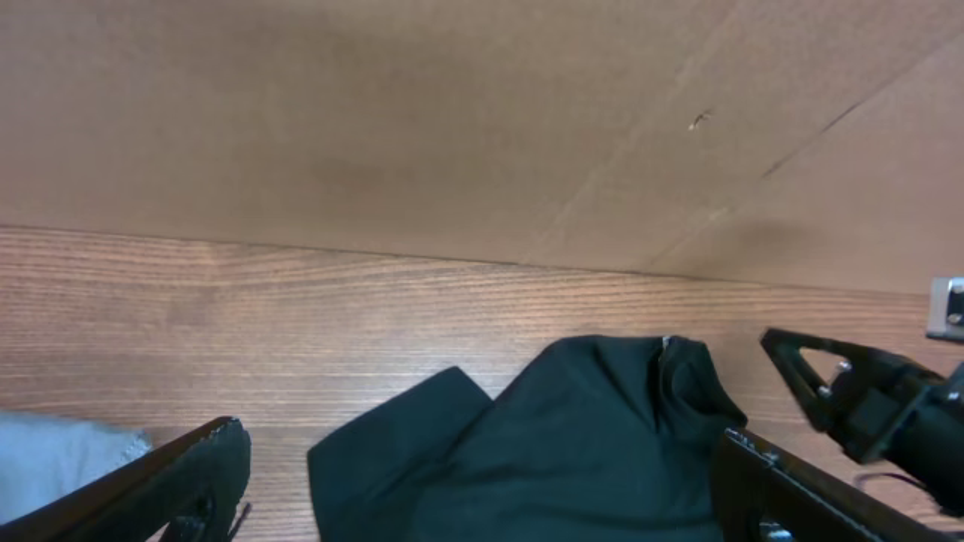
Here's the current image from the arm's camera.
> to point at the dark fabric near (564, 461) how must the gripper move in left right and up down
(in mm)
right by 71 millimetres and down by 272 millimetres
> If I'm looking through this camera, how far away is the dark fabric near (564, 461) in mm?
roughly 437 millimetres
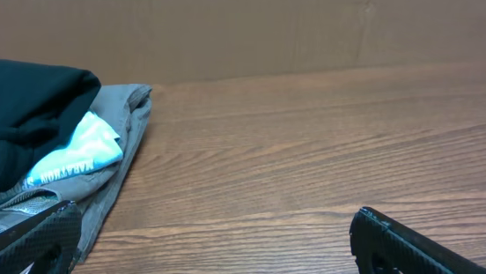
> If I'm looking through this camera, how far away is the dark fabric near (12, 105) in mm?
roughly 283 millimetres
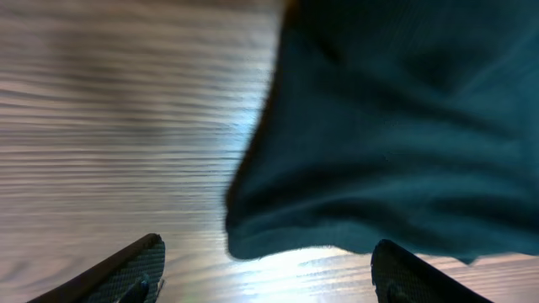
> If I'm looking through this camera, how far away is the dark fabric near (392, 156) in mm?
roughly 125 millimetres
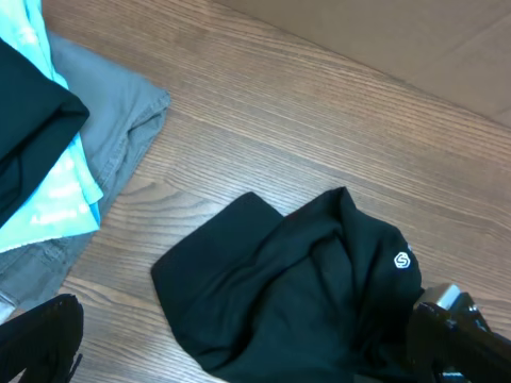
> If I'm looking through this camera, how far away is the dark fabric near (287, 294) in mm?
roughly 382 millimetres
